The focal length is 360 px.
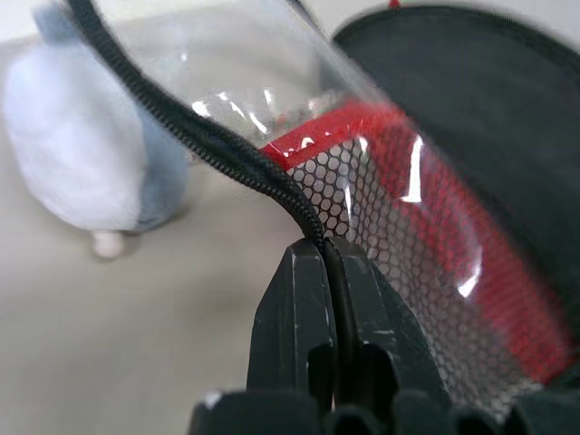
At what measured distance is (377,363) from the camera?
60 millimetres

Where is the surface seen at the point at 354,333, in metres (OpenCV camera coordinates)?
(0.011, 0.020, 0.062)

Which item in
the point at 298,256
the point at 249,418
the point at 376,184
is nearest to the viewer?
the point at 249,418

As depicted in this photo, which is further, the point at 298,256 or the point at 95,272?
the point at 95,272

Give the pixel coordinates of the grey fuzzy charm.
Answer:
[82, 154]

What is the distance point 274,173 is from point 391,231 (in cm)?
5.1

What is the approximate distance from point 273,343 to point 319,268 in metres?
0.018

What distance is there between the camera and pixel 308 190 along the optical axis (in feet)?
0.332

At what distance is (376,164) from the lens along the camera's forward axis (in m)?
0.115

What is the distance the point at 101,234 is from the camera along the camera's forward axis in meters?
0.158

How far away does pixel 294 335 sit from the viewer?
61 millimetres

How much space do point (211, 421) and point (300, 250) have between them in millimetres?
40

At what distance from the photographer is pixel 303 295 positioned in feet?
0.219

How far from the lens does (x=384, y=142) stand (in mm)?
117

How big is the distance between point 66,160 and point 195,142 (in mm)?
76

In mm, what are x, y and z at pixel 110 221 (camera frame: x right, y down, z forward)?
(-75, 1, 148)

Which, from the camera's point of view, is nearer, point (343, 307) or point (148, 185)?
point (343, 307)

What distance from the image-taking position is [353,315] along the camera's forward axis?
6.4cm
